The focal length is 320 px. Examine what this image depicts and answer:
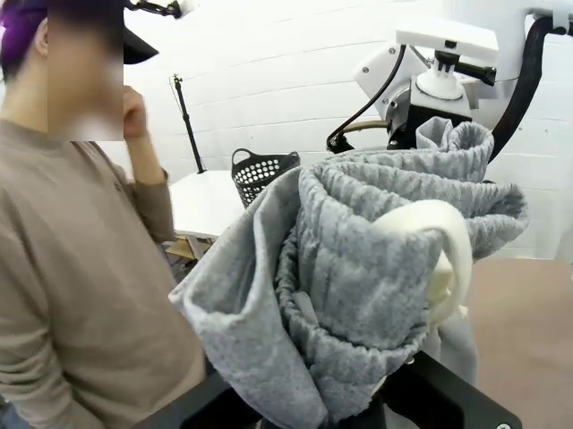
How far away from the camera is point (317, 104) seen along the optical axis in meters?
1.646

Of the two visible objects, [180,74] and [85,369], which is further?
[180,74]

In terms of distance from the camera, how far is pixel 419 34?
0.186 metres

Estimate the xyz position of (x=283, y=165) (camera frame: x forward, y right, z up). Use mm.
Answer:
(951, -5, 156)

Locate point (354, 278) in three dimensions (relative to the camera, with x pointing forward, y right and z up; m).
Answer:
(0.073, 0.016, -0.014)

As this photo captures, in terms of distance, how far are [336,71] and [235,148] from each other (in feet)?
2.625

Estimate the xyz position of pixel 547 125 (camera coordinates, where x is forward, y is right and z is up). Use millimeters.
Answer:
(1179, 1306, 462)

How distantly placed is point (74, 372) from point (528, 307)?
0.856 meters

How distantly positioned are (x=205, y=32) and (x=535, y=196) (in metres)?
2.094

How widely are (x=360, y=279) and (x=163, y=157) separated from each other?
246.1 cm

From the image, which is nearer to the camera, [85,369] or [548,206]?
[85,369]

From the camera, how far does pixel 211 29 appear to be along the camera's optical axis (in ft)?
5.404

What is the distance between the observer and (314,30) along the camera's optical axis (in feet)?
4.792

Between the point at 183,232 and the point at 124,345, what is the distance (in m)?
0.778

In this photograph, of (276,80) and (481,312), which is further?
(276,80)

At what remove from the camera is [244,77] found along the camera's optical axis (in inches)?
68.01

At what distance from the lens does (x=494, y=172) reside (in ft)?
4.670

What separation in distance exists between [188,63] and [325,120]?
3.119 ft

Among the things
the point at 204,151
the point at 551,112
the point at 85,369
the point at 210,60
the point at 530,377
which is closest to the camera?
the point at 85,369

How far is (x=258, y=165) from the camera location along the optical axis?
106.5 cm

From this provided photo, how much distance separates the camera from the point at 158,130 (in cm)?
218.5

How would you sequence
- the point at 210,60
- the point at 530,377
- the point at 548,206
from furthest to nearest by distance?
the point at 210,60
the point at 548,206
the point at 530,377

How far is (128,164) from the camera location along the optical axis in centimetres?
250.9
